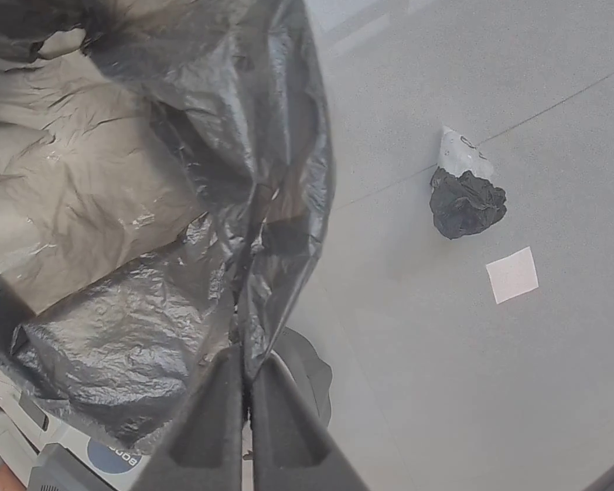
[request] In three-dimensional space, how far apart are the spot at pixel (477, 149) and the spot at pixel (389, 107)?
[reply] roughly 0.154 metres
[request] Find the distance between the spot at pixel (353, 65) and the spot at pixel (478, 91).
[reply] About 0.199 metres apart.
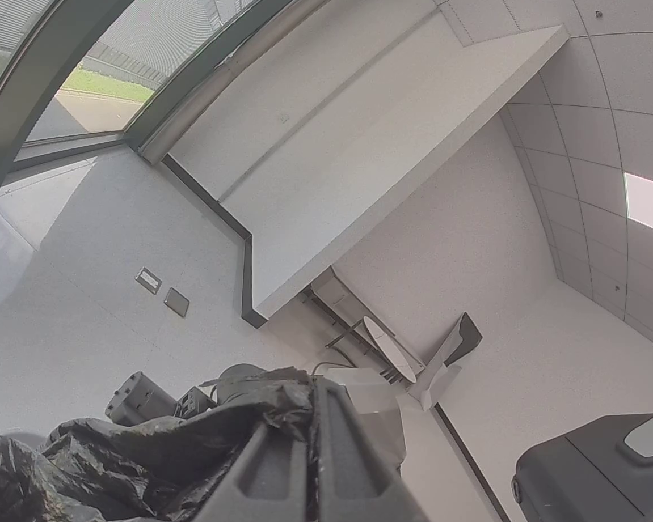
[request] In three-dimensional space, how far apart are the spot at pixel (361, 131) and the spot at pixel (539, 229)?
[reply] roughly 2.923 metres
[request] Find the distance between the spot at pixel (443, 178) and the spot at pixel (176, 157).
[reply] About 2.633 metres apart.
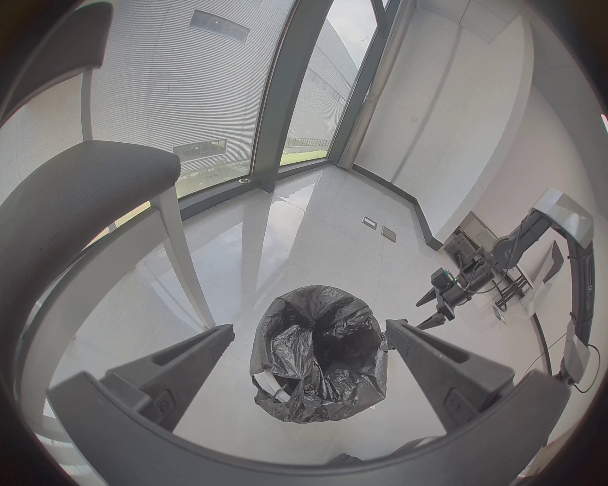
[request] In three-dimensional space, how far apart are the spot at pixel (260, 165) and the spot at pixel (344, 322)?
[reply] roughly 0.961 metres
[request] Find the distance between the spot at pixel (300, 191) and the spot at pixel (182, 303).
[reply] About 1.008 metres apart.
